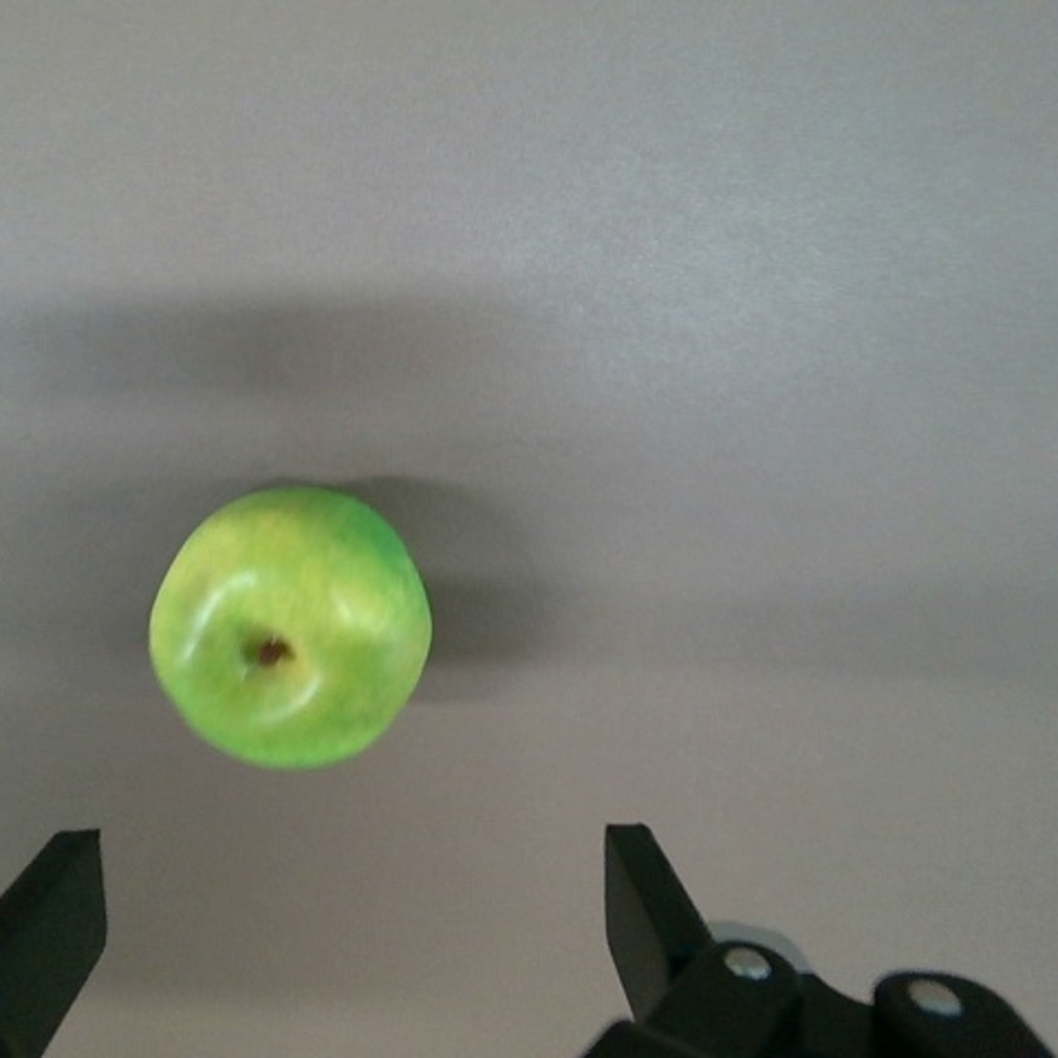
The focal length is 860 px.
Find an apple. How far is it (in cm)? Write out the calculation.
Pixel: (289, 616)
Edges: (214, 743), (371, 508)
Span in the image = sqrt((371 - 214)^2 + (743 - 508)^2) = 283 px
Actual span ≈ 8.2 cm
Distance = focal length * actual span / span in the image = 860 * 8.2 / 283 = 24.9 cm
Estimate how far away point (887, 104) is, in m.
0.24
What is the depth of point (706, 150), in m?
0.25
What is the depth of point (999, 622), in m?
0.28
